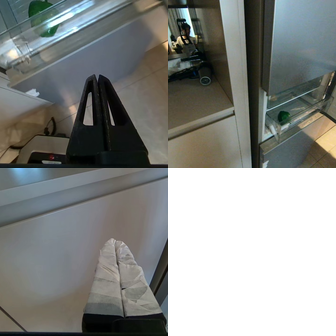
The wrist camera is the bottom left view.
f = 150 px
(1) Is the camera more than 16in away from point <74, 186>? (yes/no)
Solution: no
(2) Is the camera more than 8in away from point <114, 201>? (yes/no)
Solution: yes
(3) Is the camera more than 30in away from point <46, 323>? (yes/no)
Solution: no
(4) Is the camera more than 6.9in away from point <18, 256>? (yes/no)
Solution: yes
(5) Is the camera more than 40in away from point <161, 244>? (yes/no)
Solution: no
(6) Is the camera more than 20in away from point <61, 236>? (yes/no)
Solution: no
